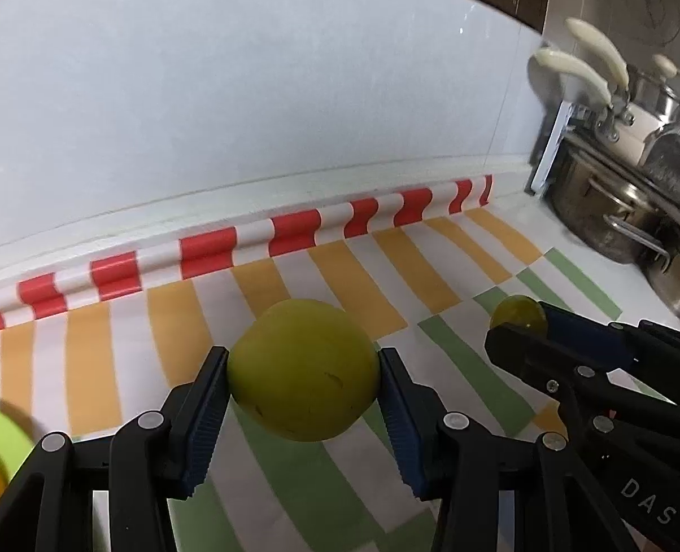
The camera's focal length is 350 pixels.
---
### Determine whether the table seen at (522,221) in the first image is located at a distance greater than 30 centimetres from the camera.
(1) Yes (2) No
(1)

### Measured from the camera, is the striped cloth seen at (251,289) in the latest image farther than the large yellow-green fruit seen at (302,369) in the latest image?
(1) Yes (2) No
(1)

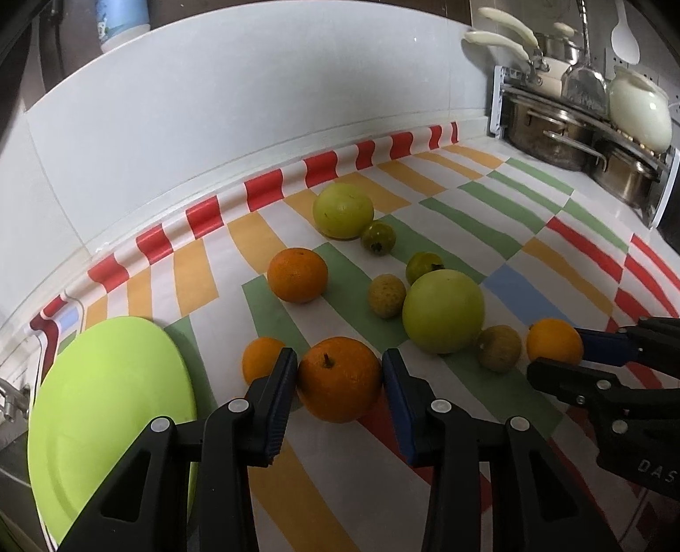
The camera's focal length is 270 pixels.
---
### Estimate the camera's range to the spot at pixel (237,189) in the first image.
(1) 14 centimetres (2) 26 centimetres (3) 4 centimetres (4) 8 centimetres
(2)

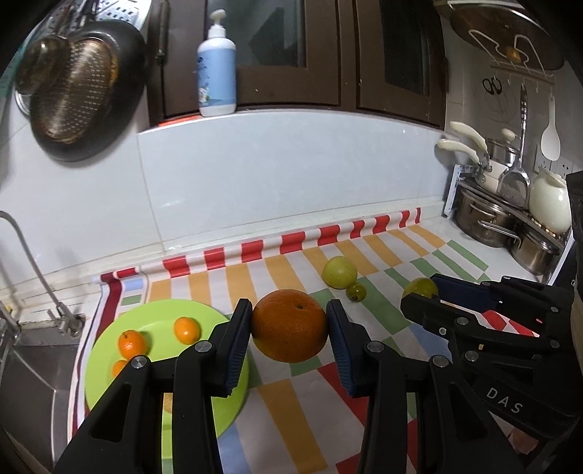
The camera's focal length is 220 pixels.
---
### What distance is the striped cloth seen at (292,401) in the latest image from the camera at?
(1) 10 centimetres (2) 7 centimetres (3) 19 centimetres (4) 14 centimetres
(3)

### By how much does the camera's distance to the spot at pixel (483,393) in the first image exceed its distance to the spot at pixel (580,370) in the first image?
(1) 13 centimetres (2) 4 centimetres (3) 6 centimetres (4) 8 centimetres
(1)

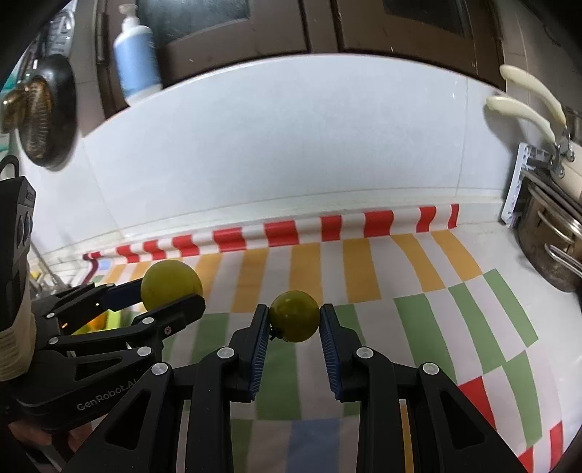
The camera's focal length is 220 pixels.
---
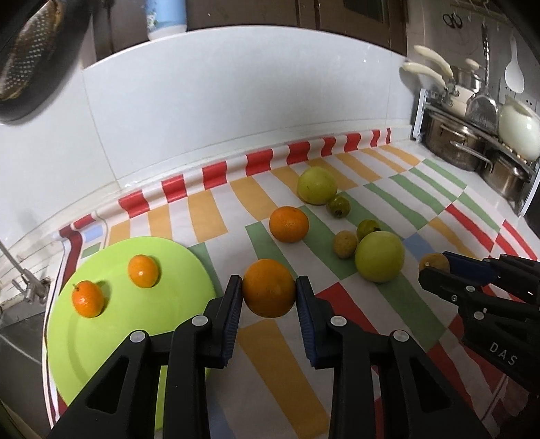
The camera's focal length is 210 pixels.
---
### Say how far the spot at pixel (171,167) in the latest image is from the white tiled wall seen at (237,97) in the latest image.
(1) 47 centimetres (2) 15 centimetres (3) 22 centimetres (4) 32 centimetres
(2)

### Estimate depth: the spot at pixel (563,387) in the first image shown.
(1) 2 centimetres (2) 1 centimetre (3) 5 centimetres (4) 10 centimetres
(4)

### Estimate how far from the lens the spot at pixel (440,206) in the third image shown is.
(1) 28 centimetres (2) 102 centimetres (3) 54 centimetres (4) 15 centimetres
(3)

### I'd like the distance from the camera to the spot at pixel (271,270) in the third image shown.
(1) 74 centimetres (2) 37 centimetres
(2)

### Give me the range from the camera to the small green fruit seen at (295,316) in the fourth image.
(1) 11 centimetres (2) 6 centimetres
(1)

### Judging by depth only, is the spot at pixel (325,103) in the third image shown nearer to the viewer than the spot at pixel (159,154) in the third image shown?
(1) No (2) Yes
(1)

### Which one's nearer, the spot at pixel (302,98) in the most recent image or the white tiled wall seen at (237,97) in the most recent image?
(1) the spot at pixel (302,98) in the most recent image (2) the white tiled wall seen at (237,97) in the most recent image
(2)

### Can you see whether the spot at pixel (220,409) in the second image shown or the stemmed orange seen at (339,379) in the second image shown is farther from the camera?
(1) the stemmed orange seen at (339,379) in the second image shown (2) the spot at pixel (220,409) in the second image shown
(1)

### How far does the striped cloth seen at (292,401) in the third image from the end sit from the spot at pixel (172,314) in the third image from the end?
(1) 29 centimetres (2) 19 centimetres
(2)

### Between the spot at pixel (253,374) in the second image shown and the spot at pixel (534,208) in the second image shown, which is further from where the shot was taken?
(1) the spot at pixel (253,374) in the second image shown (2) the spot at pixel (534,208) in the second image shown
(2)

